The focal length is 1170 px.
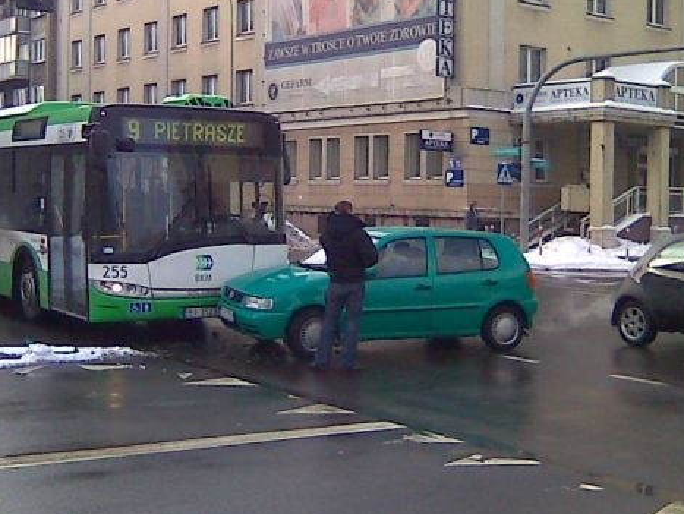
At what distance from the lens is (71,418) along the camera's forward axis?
30.4ft

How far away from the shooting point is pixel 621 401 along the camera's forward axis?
1070 centimetres

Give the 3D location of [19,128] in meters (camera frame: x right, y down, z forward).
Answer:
(-4.40, -1.76, 15.83)

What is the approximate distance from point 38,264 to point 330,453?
8.11 m

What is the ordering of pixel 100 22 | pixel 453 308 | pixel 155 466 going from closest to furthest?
pixel 155 466, pixel 453 308, pixel 100 22

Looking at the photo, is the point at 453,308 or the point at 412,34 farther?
the point at 412,34

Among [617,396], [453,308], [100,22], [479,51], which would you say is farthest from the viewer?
[100,22]

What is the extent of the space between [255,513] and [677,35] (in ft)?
143

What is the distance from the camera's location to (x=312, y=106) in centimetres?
4403

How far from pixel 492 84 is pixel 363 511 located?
3398cm

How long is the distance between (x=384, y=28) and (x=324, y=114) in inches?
180

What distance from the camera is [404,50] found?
40.0 metres

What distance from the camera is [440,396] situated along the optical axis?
10.8m

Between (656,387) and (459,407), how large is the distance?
8.27ft

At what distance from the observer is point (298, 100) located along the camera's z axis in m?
44.8

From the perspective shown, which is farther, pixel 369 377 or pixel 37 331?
pixel 37 331

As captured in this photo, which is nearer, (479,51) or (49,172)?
(49,172)

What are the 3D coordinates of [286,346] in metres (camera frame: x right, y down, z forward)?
(-0.65, 1.04, 13.61)

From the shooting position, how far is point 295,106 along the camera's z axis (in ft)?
148

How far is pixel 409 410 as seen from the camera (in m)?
9.97

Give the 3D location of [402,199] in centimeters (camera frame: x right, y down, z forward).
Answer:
(209, -200, 4112)

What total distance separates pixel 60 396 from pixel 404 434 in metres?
3.22

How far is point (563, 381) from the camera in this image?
11878 millimetres
